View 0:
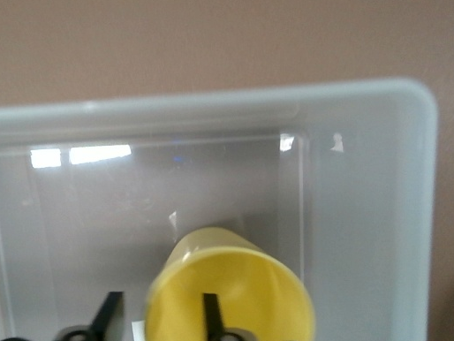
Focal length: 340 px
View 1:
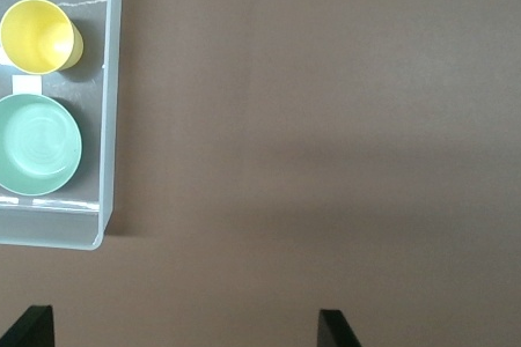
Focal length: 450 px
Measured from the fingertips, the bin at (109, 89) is 36.2 cm away.
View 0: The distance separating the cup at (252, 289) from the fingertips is 8.2 cm.
